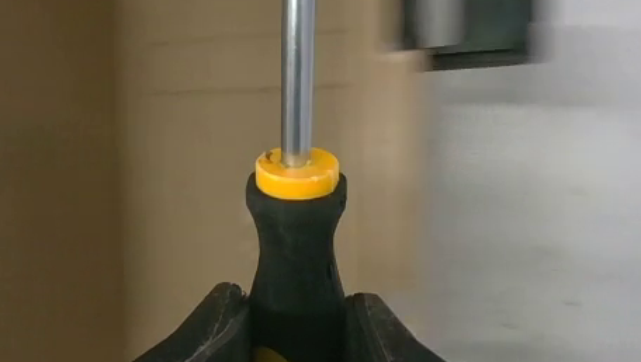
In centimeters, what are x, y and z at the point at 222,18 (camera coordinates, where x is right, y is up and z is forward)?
(-6.8, 11.1, 42.6)

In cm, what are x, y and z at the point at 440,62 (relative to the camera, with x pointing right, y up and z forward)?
(5.4, 5.3, 27.8)

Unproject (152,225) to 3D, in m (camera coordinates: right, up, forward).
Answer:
(-0.124, -0.033, 0.445)

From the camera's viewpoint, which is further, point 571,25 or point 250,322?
point 571,25

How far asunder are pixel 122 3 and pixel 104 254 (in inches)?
7.09

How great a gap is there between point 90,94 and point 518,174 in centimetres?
29.0

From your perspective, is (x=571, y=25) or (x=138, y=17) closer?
(x=571, y=25)

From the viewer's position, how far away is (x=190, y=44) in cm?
43.2

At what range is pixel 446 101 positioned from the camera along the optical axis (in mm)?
405

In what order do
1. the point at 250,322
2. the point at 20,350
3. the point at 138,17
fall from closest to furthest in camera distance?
1. the point at 250,322
2. the point at 20,350
3. the point at 138,17

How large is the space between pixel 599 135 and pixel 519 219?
0.235 ft

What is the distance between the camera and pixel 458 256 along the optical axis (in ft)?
1.33

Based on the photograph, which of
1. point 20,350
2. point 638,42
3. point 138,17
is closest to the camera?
point 20,350

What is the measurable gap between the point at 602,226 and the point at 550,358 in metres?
0.09

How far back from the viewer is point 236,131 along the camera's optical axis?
0.43 m

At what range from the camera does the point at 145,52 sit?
440mm

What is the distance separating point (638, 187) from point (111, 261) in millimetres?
357

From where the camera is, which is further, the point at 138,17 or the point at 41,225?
the point at 138,17

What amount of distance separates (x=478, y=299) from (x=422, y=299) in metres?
0.04

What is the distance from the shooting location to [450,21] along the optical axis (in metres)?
0.27

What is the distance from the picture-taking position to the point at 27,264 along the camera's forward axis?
0.35m

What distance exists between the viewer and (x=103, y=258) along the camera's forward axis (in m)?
0.42

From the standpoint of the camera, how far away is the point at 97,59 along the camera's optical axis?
0.42m
